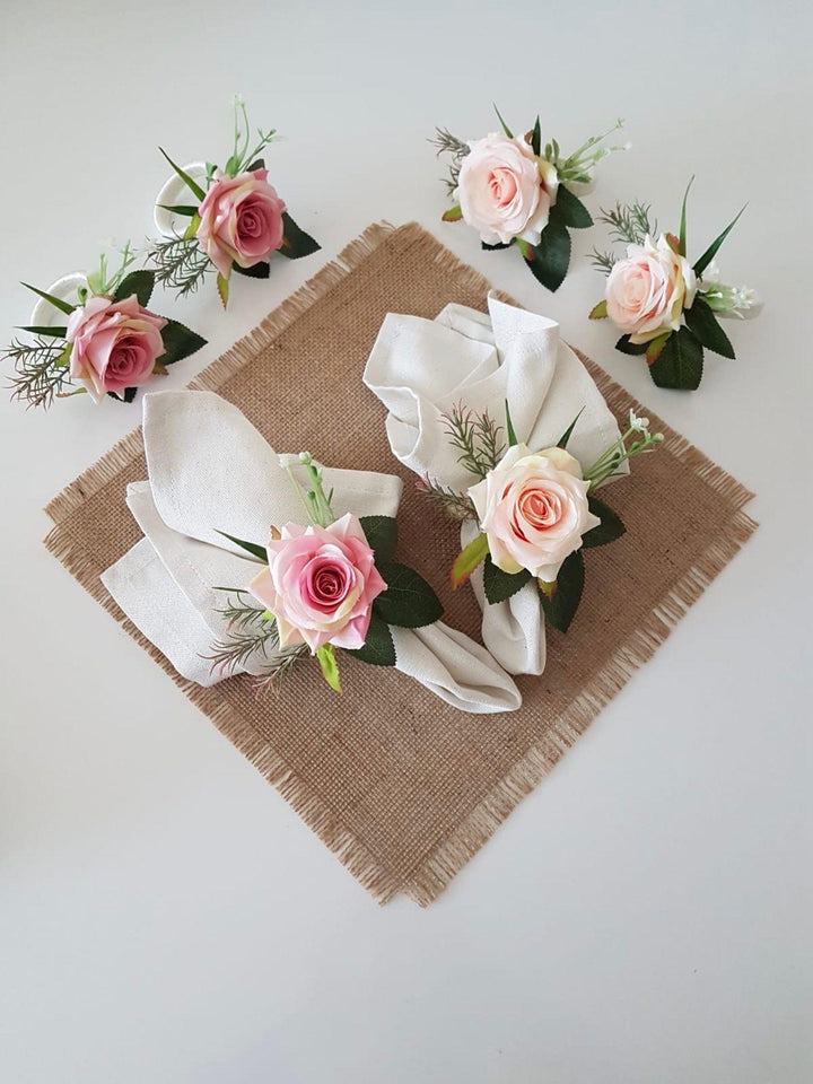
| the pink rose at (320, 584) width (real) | 7.9 centimetres. |
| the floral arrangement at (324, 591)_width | 13.2 centimetres. |
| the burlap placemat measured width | 39.9 centimetres. |
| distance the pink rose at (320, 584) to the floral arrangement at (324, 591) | 0.5 centimetres. |
